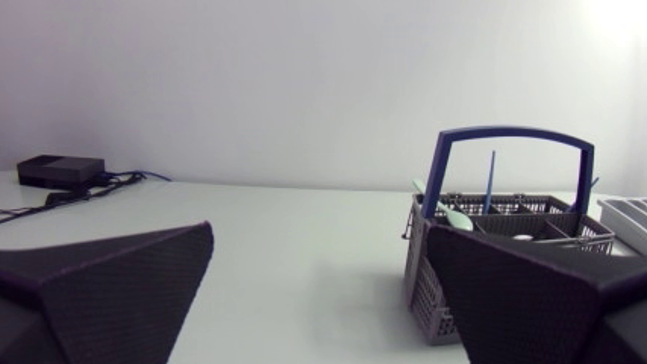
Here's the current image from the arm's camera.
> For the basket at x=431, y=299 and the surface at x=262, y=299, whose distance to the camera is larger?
surface at x=262, y=299
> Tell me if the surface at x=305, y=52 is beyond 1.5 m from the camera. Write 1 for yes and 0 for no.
0
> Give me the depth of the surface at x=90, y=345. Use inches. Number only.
1.9
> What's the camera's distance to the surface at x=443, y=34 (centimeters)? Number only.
71.6
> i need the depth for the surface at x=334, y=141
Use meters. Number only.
0.791
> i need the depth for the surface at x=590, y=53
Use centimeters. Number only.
72.5
